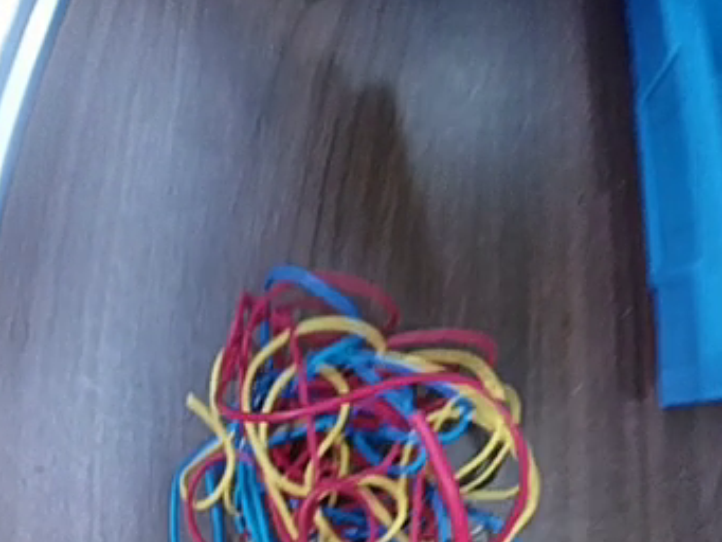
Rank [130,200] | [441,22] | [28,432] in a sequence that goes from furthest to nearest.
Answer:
[441,22]
[130,200]
[28,432]

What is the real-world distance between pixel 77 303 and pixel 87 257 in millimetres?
17

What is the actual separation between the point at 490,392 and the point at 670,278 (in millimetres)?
70

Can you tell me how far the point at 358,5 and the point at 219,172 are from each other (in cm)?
8.7

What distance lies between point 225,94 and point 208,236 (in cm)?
5.4

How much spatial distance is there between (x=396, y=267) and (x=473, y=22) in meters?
0.10

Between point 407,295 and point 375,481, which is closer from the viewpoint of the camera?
point 375,481

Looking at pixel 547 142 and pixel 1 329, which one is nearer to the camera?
pixel 1 329

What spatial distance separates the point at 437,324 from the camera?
0.795ft

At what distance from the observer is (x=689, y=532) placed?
22.9cm

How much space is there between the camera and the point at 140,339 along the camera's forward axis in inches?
9.32

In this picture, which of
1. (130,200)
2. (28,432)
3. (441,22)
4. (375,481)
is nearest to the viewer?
(375,481)

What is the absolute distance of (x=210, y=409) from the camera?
23.2cm

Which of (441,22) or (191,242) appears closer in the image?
(191,242)

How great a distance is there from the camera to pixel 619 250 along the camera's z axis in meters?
0.25

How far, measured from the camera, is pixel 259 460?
18.3 cm

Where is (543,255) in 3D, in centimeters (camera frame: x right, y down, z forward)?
(6.5, -0.5, 25.0)

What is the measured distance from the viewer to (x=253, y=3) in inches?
10.53

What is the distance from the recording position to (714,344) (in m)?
0.19

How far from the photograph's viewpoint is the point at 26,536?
0.719 feet

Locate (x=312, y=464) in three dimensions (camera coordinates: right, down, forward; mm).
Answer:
(-13, 50, 182)

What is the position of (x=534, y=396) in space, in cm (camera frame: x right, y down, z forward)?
(5.9, 4.4, 23.9)

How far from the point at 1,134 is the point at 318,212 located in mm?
128
